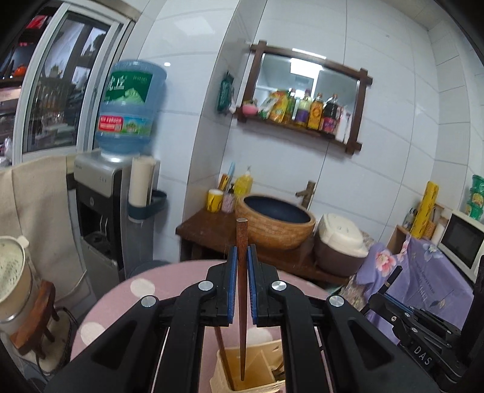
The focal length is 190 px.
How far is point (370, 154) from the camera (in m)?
0.906
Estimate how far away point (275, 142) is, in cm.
102.4
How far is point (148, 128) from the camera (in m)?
0.646
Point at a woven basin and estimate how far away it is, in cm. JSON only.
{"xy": [279, 224], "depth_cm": 69.3}
